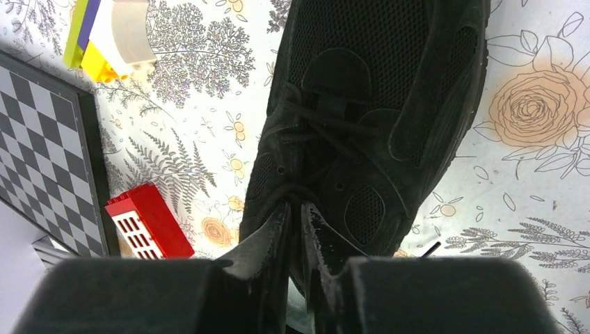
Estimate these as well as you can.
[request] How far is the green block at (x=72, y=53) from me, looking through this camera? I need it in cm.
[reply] 25.9 cm
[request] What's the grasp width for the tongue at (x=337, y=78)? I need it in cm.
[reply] 2.3 cm
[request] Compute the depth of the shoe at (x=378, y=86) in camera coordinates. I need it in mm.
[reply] 121 mm
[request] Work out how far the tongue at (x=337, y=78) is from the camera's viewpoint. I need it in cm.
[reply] 12.4 cm
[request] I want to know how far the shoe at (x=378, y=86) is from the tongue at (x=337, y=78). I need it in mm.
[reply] 17 mm
